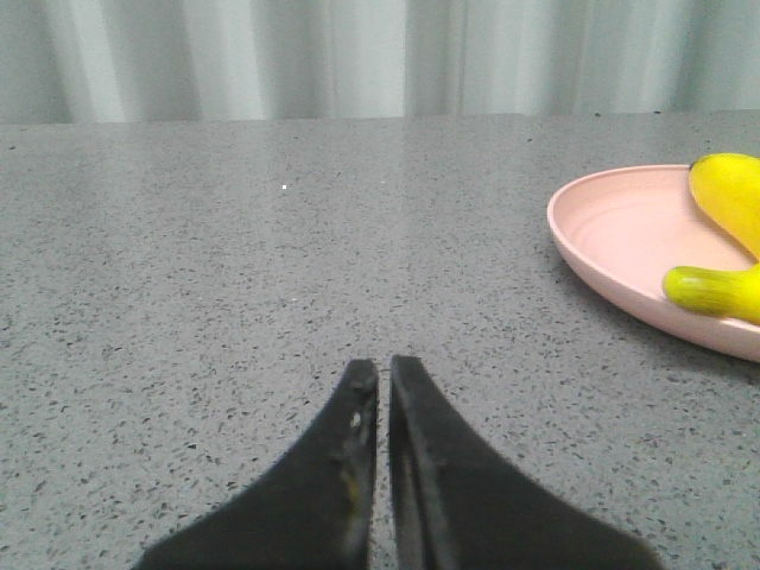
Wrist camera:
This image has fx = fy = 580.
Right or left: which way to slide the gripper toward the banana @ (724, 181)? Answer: The banana @ (724, 181)? right.
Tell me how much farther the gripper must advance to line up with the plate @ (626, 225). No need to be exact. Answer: Looks like 9 inches.
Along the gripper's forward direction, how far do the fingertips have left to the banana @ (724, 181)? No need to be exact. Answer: That'd be 9 inches.
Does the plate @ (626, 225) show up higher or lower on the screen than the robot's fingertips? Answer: The plate @ (626, 225) is higher in the photo.
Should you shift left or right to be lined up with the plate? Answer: Confirmed: right.
